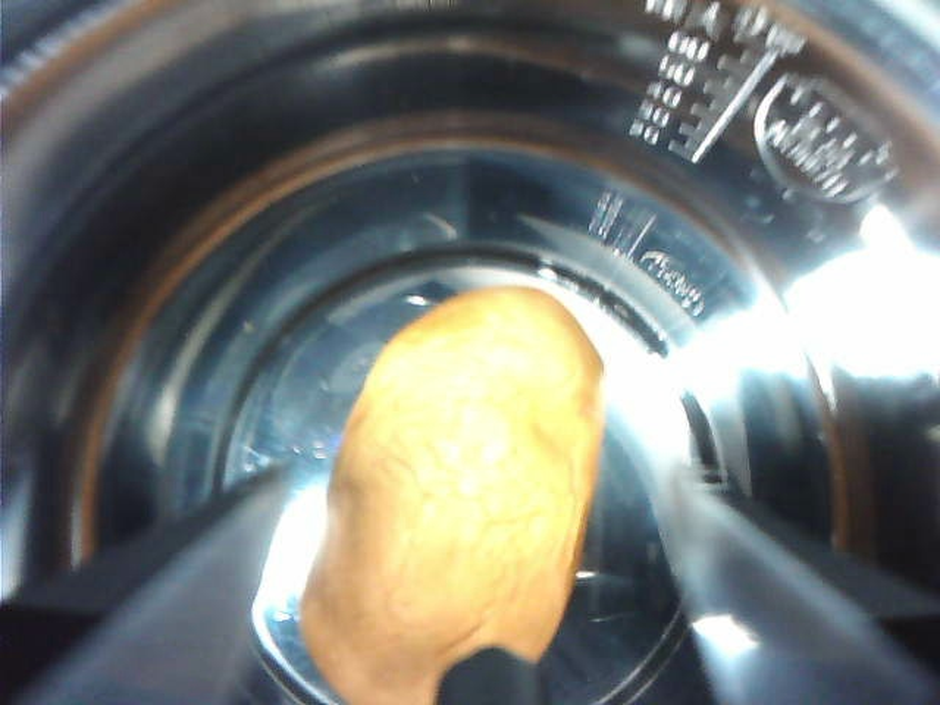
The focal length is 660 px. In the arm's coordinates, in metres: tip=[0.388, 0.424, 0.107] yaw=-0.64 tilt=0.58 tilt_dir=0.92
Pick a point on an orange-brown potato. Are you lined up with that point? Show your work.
Orange-brown potato: at (470, 456)
Going straight down, the gripper lands at: (481, 478)
Error right in the picture ≈ -0.003 m
Error up in the picture ≈ 0.002 m
Picture right, in the arm's axes = (cos(yaw), sin(yaw)) = (cos(-0.64), sin(-0.64)) = (0.802, -0.597)
Picture up, in the arm's axes = (-sin(yaw), cos(yaw)) = (0.597, 0.802)
Move = error right * picture right + error up * picture up = -0.003 * (0.802, -0.597) + 0.002 * (0.597, 0.802) = (-0.001, 0.003) m
New position = tip + move = (0.388, 0.424) + (-0.001, 0.003) = (0.387, 0.427) m
Distance to move = sqrt((-0.001)^2 + 0.003^2) = 0.003 m
Lined up (within 0.02 m)? 0.003 < 0.02, so yes
